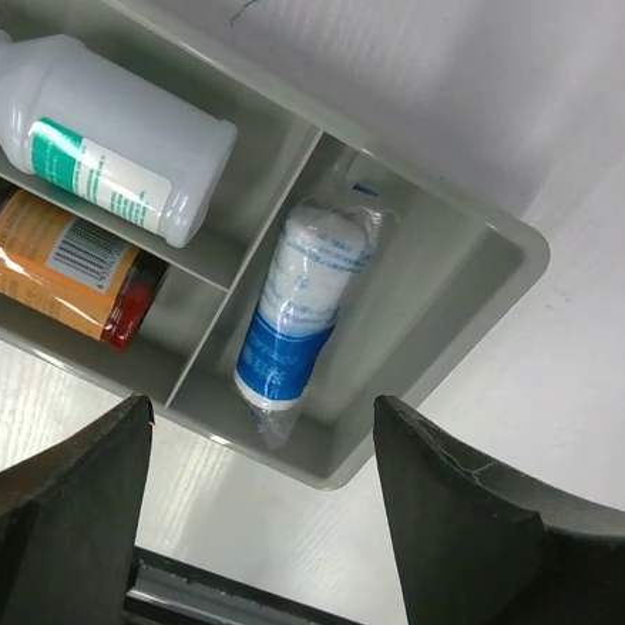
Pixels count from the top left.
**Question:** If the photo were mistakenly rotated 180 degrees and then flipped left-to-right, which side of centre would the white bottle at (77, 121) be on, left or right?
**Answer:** left

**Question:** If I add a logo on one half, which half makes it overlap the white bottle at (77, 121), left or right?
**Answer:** left

